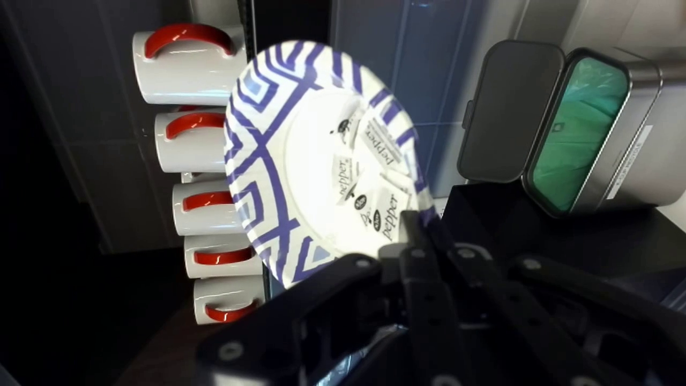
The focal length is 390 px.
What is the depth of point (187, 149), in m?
0.466
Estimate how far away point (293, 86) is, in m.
0.191
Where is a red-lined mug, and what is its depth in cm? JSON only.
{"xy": [189, 55], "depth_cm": 39.2}
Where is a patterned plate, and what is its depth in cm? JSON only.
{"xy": [301, 84], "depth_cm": 18.9}
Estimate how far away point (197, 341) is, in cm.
68.5
